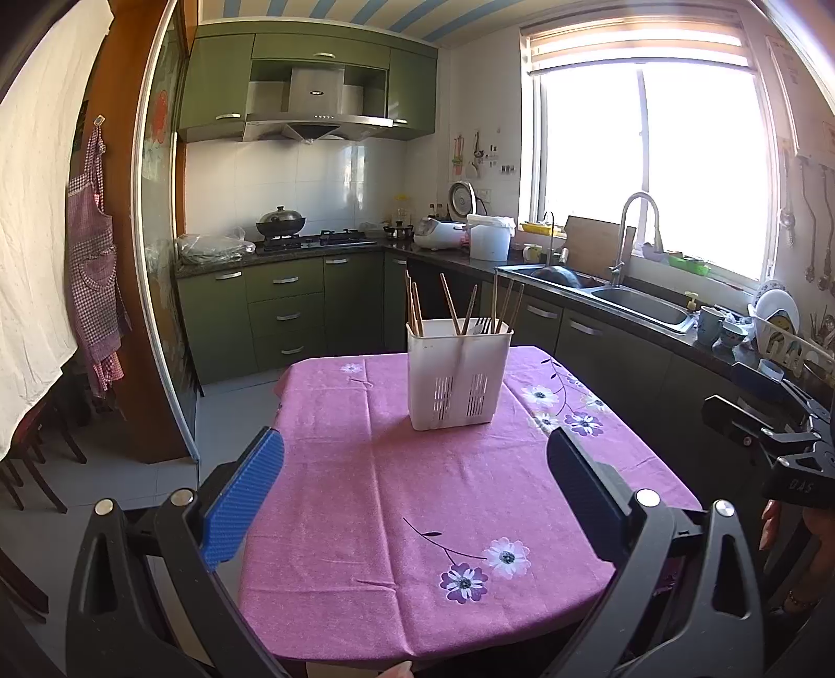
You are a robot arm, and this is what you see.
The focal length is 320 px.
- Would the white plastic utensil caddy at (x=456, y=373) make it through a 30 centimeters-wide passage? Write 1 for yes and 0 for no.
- 1
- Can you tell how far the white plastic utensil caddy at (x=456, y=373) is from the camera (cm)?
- Around 43.9 centimeters
